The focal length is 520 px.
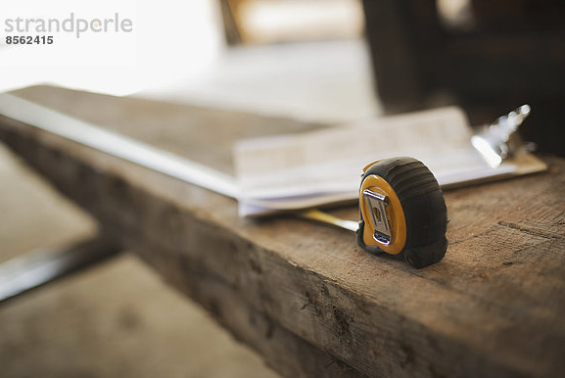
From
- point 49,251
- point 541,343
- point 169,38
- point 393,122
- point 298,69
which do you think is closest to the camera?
point 541,343

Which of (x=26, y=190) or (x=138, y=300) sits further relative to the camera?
(x=26, y=190)

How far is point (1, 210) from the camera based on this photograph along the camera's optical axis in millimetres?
3004

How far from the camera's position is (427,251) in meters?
0.46

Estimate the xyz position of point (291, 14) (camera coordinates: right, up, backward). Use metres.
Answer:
(0.10, 2.08, -6.21)

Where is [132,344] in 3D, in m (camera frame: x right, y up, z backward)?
(-0.48, -0.49, -1.65)

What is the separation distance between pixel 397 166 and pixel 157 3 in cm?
98

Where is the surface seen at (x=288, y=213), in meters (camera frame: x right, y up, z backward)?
(0.01, -0.03, -0.66)

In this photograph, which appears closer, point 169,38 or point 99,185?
point 99,185

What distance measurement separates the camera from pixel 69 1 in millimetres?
853

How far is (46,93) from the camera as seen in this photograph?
1.51 metres

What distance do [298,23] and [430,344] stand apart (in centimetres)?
601

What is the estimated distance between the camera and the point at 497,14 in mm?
2402

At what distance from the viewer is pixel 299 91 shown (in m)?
3.94

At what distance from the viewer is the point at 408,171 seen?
18.0 inches

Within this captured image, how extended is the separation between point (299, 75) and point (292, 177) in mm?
3845

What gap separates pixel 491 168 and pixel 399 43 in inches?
80.4

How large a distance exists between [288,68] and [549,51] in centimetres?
300

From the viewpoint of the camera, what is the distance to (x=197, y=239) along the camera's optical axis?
0.75m

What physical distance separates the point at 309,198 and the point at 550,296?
32cm

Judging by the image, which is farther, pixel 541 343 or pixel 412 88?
pixel 412 88

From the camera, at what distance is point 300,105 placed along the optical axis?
142 inches

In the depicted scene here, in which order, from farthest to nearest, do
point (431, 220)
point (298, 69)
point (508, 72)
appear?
1. point (298, 69)
2. point (508, 72)
3. point (431, 220)
